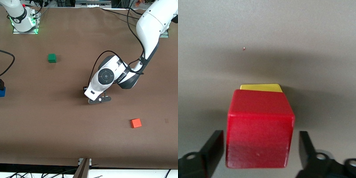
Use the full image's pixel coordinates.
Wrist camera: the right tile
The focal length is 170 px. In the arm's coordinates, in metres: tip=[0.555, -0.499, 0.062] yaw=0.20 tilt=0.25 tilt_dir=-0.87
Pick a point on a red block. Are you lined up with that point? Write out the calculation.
Red block: at (259, 129)
Going straight down, the gripper lands at: (261, 138)
Offset right in the image ≈ -0.002 m
Offset up in the image ≈ 0.025 m
Image right, in the arm's axes = (cos(yaw), sin(yaw)) = (cos(0.20), sin(0.20)) = (0.980, 0.199)
Image up, in the arm's axes = (-sin(yaw), cos(yaw)) = (-0.199, 0.980)
Move = offset right × image right + offset up × image up = -0.002 × (0.980, 0.199) + 0.025 × (-0.199, 0.980) = (-0.007, 0.024) m
New position = tip + move = (0.555, -0.499) + (-0.007, 0.024) = (0.548, -0.475) m
Length of the move = √((-0.007)² + 0.024²) = 0.025 m
Lined up (within 0.02 m)? 0.025 ≥ 0.02, so no
